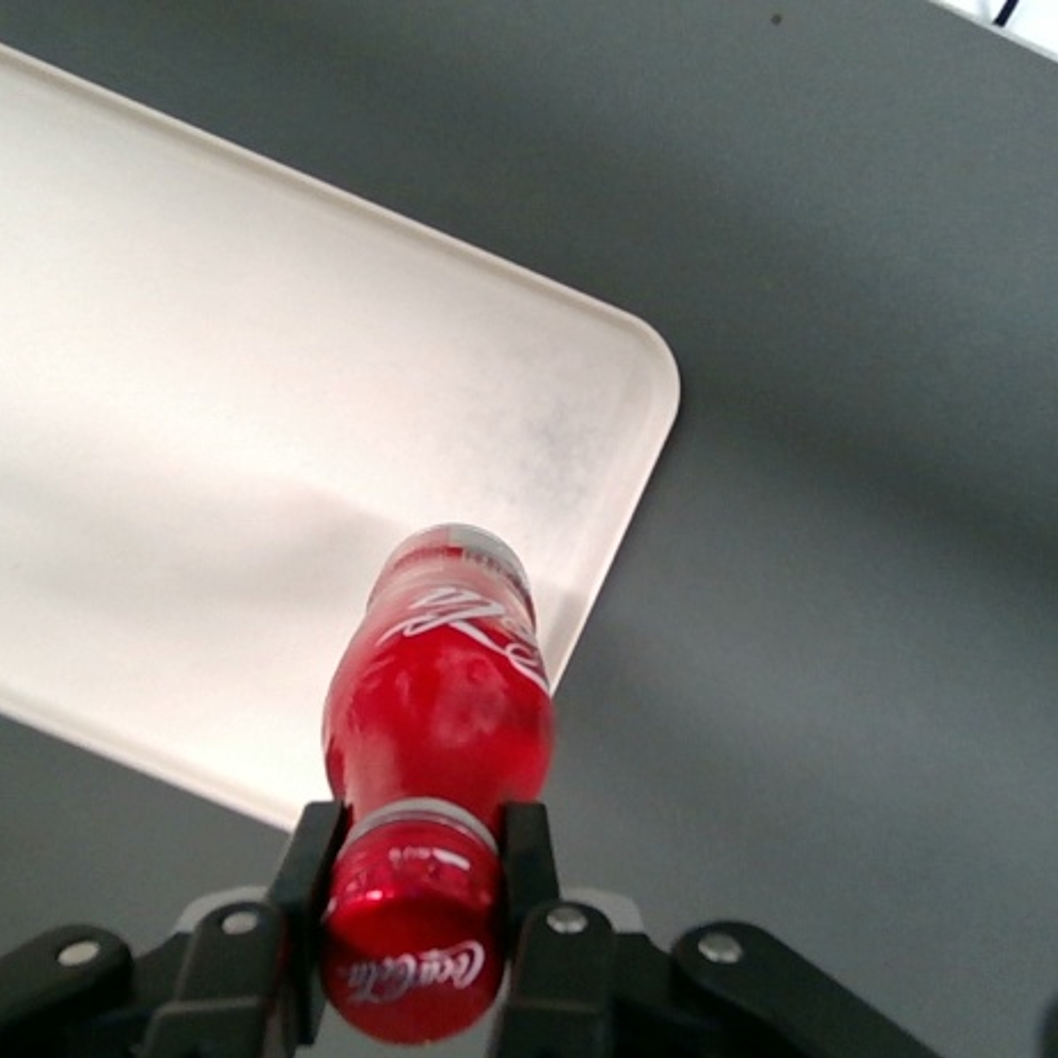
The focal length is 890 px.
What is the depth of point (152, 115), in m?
0.372
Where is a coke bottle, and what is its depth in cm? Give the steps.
Pixel: (438, 713)
Opposite edges: (328, 785), (543, 785)
Size in the image = 543 - 328 = 215 px
True size ~ 4.0 cm
Distance from the camera = focal length * true size / size in the image = 890 * 4.0 / 215 = 16.6 cm
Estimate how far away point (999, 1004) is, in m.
0.414
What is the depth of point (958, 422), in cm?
38.8
